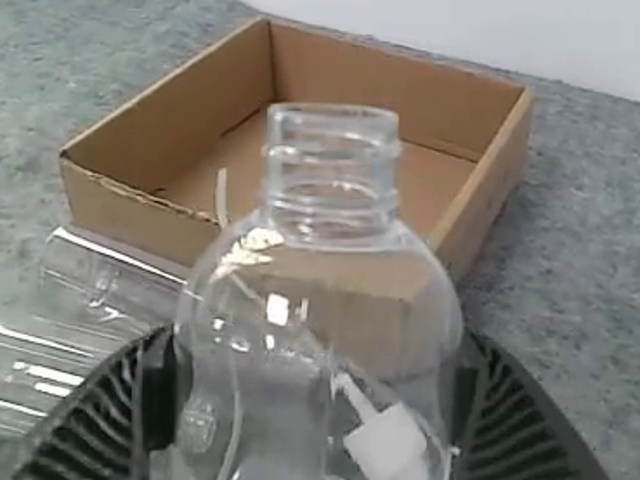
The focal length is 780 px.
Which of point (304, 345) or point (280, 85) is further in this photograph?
point (280, 85)

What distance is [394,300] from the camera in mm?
113

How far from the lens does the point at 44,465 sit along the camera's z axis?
0.09m

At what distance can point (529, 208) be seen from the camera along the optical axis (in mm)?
373

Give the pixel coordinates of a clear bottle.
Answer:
(316,345)

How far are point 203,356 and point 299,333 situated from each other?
16mm

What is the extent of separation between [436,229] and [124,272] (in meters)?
0.13

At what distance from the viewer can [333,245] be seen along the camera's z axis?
0.371 ft

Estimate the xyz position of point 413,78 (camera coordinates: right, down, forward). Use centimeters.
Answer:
(4.7, -8.1, 38.6)

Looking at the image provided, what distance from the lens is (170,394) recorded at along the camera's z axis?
0.12 m

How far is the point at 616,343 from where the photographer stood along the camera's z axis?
310mm

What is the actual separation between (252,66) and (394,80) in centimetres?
7.6

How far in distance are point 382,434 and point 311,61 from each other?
31.8 cm

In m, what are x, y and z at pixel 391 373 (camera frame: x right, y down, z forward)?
(0.010, 0.019, 0.114)

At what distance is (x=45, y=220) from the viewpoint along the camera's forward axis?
14.17 inches

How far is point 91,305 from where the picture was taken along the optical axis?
1.041 feet

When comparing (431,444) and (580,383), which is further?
(580,383)
